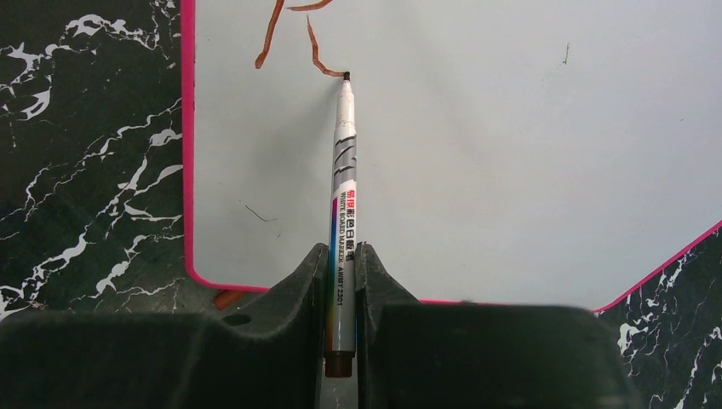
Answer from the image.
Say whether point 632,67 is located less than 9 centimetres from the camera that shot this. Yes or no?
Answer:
No
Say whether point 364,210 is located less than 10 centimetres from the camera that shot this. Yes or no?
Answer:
No
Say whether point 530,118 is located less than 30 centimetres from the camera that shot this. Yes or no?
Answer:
Yes
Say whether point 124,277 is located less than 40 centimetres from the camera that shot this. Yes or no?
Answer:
Yes
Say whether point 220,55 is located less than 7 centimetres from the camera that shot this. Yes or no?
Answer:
No
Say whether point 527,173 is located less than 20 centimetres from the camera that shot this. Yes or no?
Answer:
No
